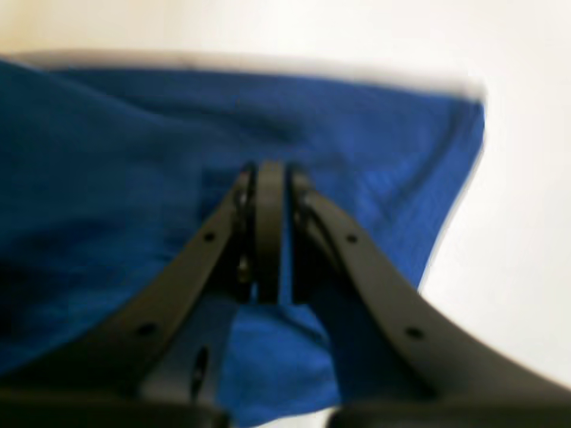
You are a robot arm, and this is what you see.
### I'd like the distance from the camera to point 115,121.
Roughly 13.8 cm from the viewpoint.

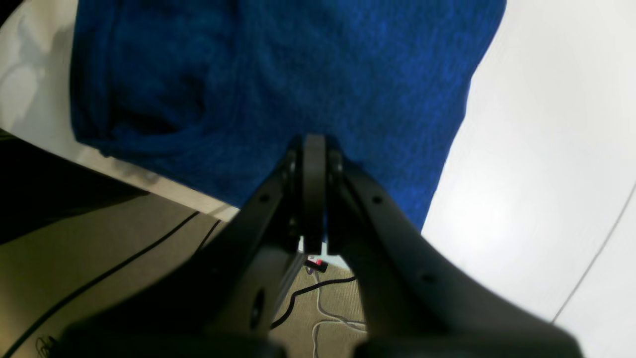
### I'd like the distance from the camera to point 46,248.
Roughly 139.2 cm from the viewpoint.

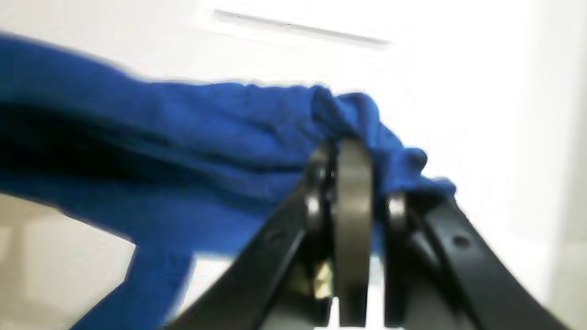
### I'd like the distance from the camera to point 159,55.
Roughly 52.8 cm from the viewpoint.

